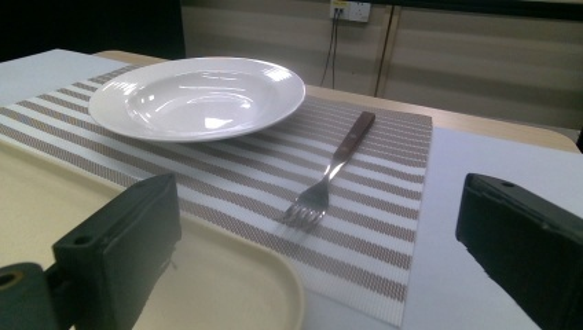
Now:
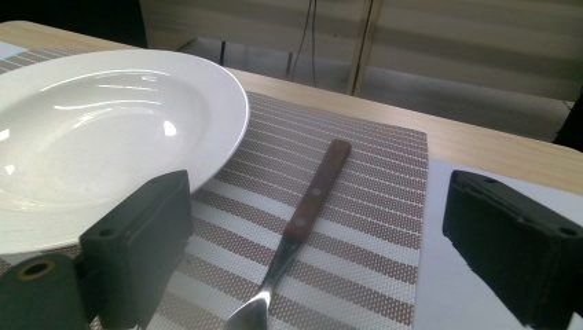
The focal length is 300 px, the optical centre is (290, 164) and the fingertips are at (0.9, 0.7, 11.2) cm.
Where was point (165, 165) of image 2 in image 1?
[246, 121]
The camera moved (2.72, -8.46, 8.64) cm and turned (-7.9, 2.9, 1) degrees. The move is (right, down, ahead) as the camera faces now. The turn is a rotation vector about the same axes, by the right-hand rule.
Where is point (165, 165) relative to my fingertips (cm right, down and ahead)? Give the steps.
In image 1: (246, 121)
Lens distortion: small
Without the rotation = (246, 121) rotated by (7.9, -2.9, -1) degrees = (228, 78)
Disparity in y = 78 − 165 = -87 px
Pixels from centre = 78 − 164 = -86 px
Depth = (focal length × move down − pixels from centre × move ahead) / disparity = (300 × (-8.46) − (-86) × 8.64) / (-87) = (-2538 − (-743.04)) / (-87) = -1794.96 / (-87) = 20.6 cm
Right of the camera = (x − centre x) × depth / focal length = (165 − 290) × 20.6 / 300 = -8.6 cm
Down from the camera = (y − centre y) × depth / focal length = (165 − 164) × 20.6 / 300 = 0.1 cm
From the fingertips = (right, down, depth) − fingertips = (-8.6, 0.1, 20.6) − (0.9, 0.7, 11.2) = (-9.5, -0.6, 9.4) cm
Between the fingers? no
